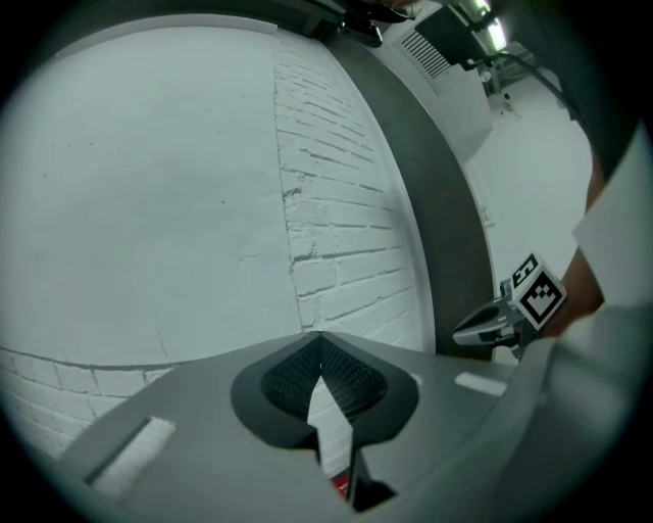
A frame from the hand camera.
checking depth order, the point at (425,268) or the point at (245,235) nearer the camera?
The point at (245,235).
Depth estimate for the point at (283,225), please. I need it in cm.
Roughly 26 cm.
What's the distance from my viewpoint to the point at (257,293)? I need it in cm.
Roughly 22 cm.
Camera distance of the point at (360,272)? I need it in cm.
Roughly 34 cm.
Quick check: how far is the point at (257,293) from the point at (257,243)? I need it in cm.
Roughly 8 cm.
What's the as-the-crow-flies distance from the point at (249,236) to the point at (425,268)? I need it in cm.
Roughly 58 cm.
How far away does the point at (257,243) sit from the point where this was shot? I need it in cm.
Roughly 23 cm.
Quick one: depth of the point at (249,236)? I need it in cm.
Roughly 23 cm.
